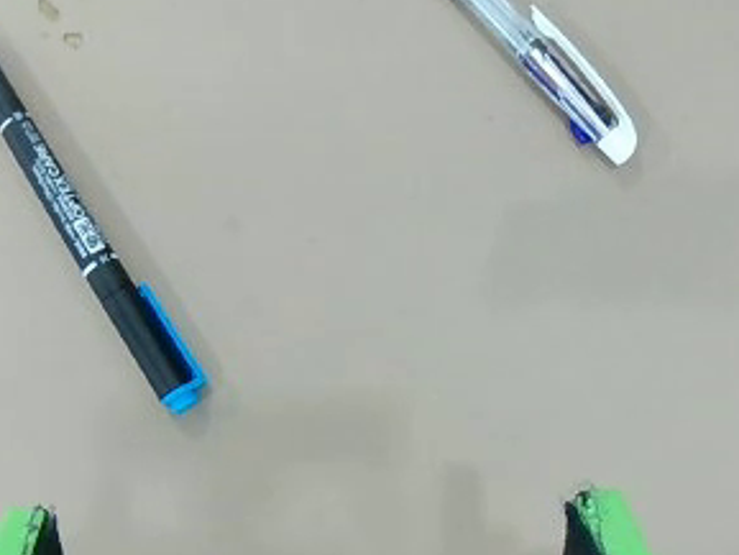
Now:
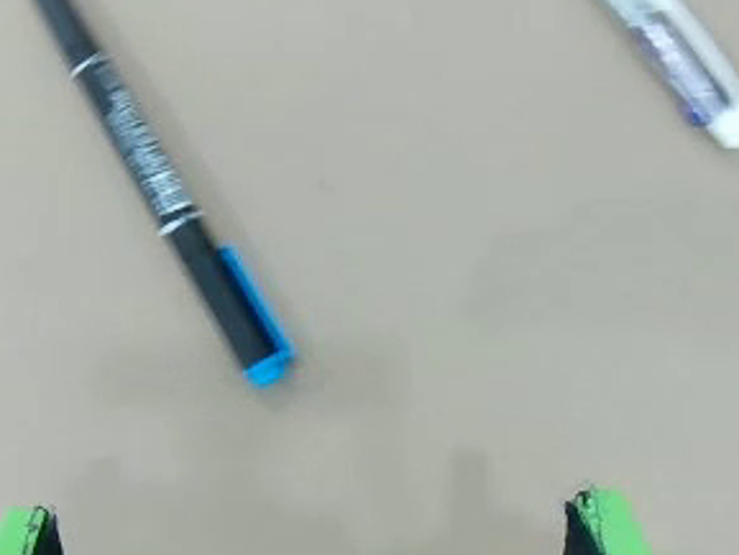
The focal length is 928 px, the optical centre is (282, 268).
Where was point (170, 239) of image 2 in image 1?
[89, 279]
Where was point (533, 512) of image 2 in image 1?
[443, 524]
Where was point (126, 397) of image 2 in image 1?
[57, 430]
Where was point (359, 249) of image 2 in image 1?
[266, 281]
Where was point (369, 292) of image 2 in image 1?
[277, 322]
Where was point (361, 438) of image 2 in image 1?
[276, 460]
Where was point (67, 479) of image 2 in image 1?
[7, 509]
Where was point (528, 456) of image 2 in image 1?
[435, 471]
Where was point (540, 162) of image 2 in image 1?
[435, 190]
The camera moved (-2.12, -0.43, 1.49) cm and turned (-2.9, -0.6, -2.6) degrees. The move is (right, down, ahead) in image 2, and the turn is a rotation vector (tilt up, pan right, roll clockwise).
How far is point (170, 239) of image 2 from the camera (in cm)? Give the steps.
Match in image 1: (89, 279)
Lens distortion: small
Corrected for the turn = (89, 279) rotated by (2.9, 0.6, 2.6) degrees = (100, 224)
Disparity in x = 100 - 170 = -70 px
Pixels from centre = 100 - 282 = -182 px
Depth = (focal length × move right - pixels from centre × move ahead) / disparity = (928 × (-2.12) - (-182) × 1.49) / (-70) = (-1967.36 - (-271.18)) / (-70) = -1696.18 / (-70) = 24.2 cm
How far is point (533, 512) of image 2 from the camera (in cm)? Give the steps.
Match in image 1: (443, 524)
Lens distortion: too large to triangulate
Depth by eye ≈ 22.3 cm
